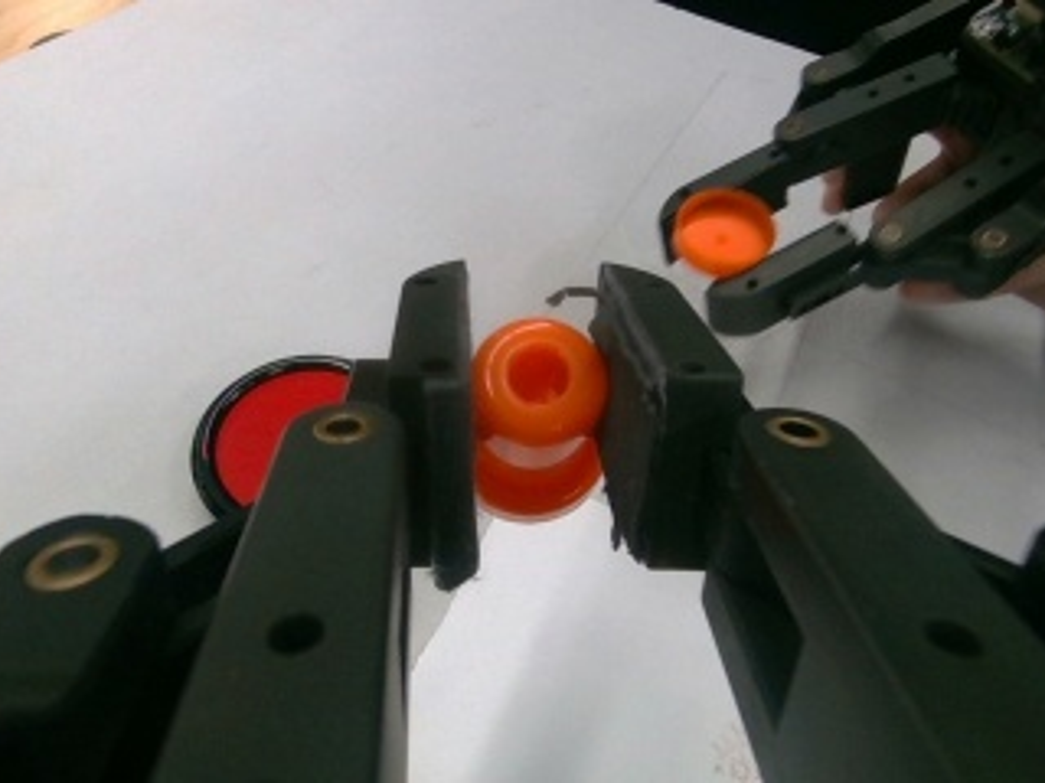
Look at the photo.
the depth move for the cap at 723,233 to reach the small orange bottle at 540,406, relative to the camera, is closer
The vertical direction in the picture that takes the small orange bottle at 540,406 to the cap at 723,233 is up.
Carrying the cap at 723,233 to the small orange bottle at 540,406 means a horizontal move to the left in the frame.
